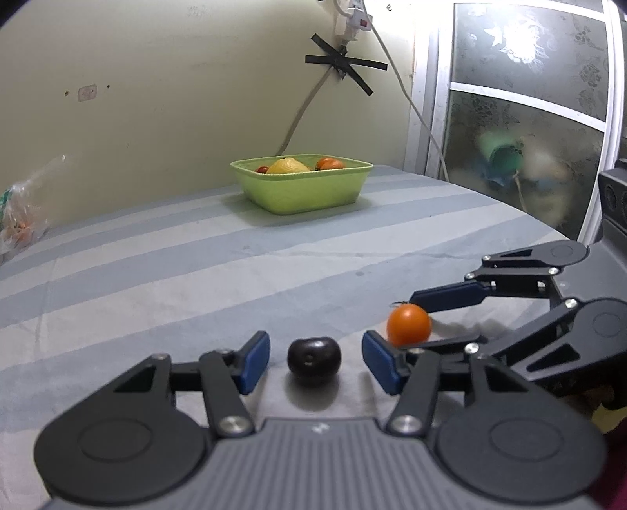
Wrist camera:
**What depth does the camera see the yellow lemon at?**
approximately 363 millimetres

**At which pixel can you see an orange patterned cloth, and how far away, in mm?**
no orange patterned cloth in view

**Judging from the image, how far is the surface at (291, 110) from the surface at (518, 181)?**
approximately 564 millimetres

**Find the green tub and give the pixel.**
(306, 192)

